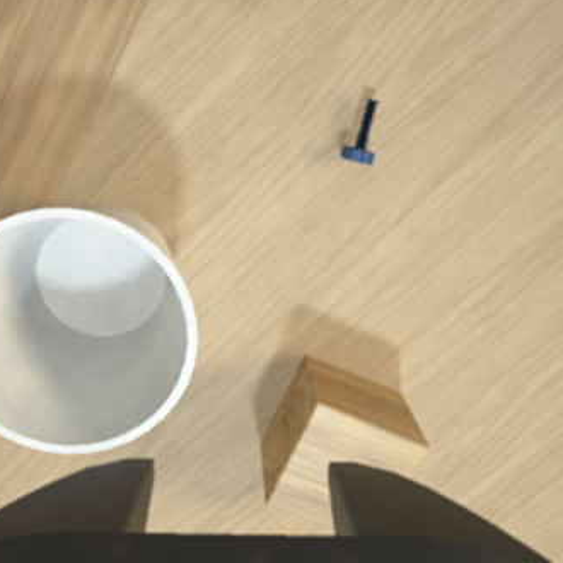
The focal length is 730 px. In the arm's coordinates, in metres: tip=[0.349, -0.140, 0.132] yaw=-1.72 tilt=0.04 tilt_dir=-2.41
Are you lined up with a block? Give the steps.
Block: pixel (333, 429)
Where the gripper would land: (233, 240)
Error right in the picture ≈ 0.041 m
Error up in the picture ≈ -0.067 m
Picture right, in the arm's axes = (cos(yaw), sin(yaw)) = (cos(-1.72), sin(-1.72)) = (-0.149, -0.989)
Picture up, in the arm's axes = (-sin(yaw), cos(yaw)) = (0.989, -0.149)
Move = error right × picture right + error up × picture up = 0.041 × (-0.149, -0.989) + (-0.067) × (0.989, -0.149) = (-0.072, -0.031) m
Target = tip + move = (0.349, -0.140) + (-0.072, -0.031) = (0.277, -0.171) m
Length of the move = √((-0.072)² + (-0.031)²) = 0.078 m
Lined up (within 0.02 m)? 0.078 ≥ 0.02, so no
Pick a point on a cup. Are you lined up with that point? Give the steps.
Cup: pixel (67, 328)
Where the gripper would land: (233, 240)
Error right in the picture ≈ -0.076 m
Error up in the picture ≈ -0.040 m
Picture right, in the arm's axes = (cos(yaw), sin(yaw)) = (cos(-1.72), sin(-1.72)) = (-0.149, -0.989)
Picture up, in the arm's axes = (-sin(yaw), cos(yaw)) = (0.989, -0.149)
Move = error right × picture right + error up × picture up = -0.076 × (-0.149, -0.989) + (-0.040) × (0.989, -0.149) = (-0.028, 0.081) m
Target = tip + move = (0.349, -0.140) + (-0.028, 0.081) = (0.321, -0.059) m
Length of the move = √((-0.028)² + 0.081²) = 0.086 m
Lined up (within 0.02 m)? 0.086 ≥ 0.02, so no
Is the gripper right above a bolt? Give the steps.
Bolt: pixel (364, 130)
Where the gripper would land: (233, 240)
Error right in the picture ≈ 0.055 m
Error up in the picture ≈ 0.051 m
Picture right, in the arm's axes = (cos(yaw), sin(yaw)) = (cos(-1.72), sin(-1.72)) = (-0.149, -0.989)
Picture up, in the arm's axes = (-sin(yaw), cos(yaw)) = (0.989, -0.149)
Move = error right × picture right + error up × picture up = 0.055 × (-0.149, -0.989) + 0.051 × (0.989, -0.149) = (0.042, -0.062) m
Target = tip + move = (0.349, -0.140) + (0.042, -0.062) = (0.391, -0.202) m
Length of the move = √(0.042² + (-0.062)²) = 0.075 m
Lined up (within 0.02 m)? 0.075 ≥ 0.02, so no
